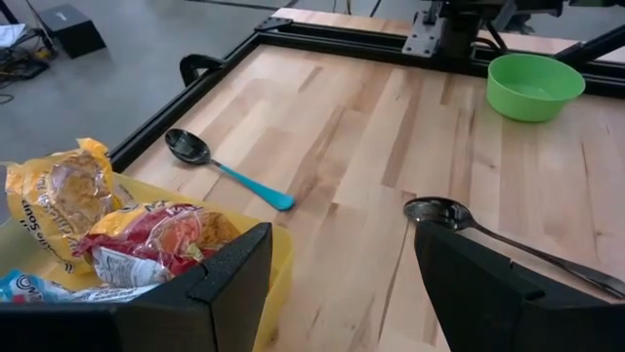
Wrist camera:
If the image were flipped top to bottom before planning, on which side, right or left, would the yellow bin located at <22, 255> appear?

Left

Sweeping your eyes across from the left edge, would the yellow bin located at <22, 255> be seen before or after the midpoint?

Before

